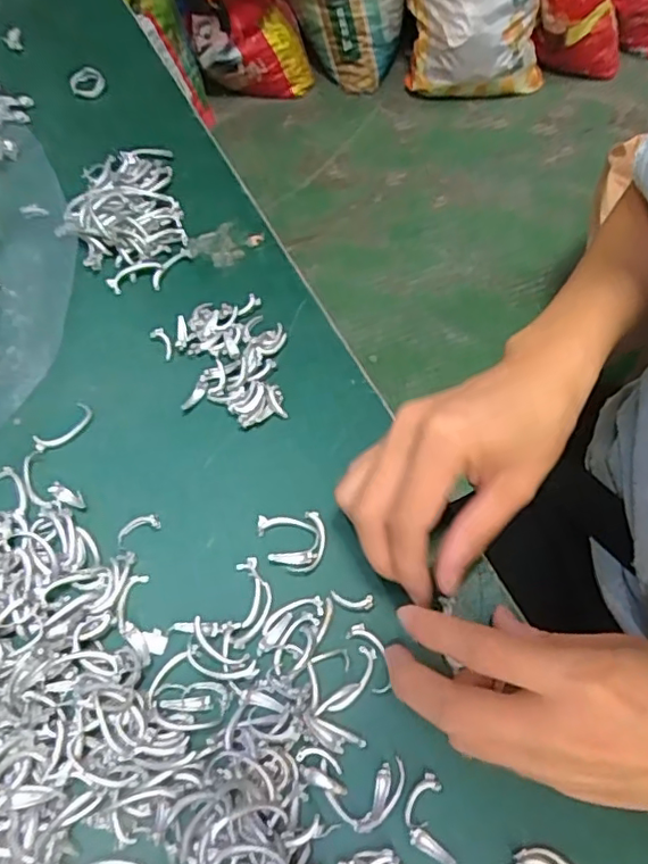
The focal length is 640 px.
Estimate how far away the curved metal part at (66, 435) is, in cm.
31.8
